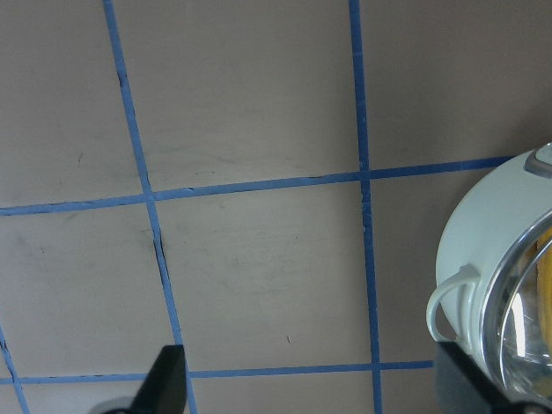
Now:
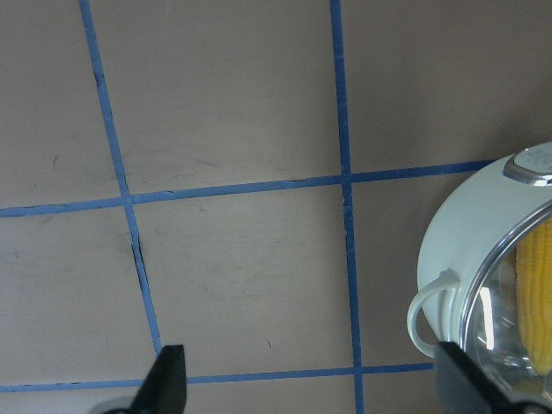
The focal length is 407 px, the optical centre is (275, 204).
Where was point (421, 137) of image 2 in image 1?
[440, 133]
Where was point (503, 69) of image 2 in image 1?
[523, 64]
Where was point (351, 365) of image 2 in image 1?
[369, 361]
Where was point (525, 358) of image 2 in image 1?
[546, 355]
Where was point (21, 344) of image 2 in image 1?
[47, 337]
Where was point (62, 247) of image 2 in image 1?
[87, 243]
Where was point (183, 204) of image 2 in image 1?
[204, 201]
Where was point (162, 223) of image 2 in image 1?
[183, 219]
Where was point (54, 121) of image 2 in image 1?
[79, 120]
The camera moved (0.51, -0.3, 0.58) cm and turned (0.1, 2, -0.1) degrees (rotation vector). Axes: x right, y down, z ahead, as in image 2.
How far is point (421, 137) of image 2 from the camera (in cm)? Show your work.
In image 1: (440, 133)
Lens distortion: small
With the camera's turn undone = (440, 133) rotated by (-0.1, -2, 0.1) degrees = (424, 135)
Shift in x = 424 - 421 = 3 px, too small to triangulate
Depth by eye: about 41.1 cm
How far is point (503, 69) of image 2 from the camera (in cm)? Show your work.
In image 1: (523, 64)
Lens distortion: small
With the camera's turn undone = (523, 64) rotated by (-0.1, -2, 0.1) degrees = (504, 68)
Shift in x = 504 - 503 = 1 px, too small to triangulate
Depth by eye: about 38.9 cm
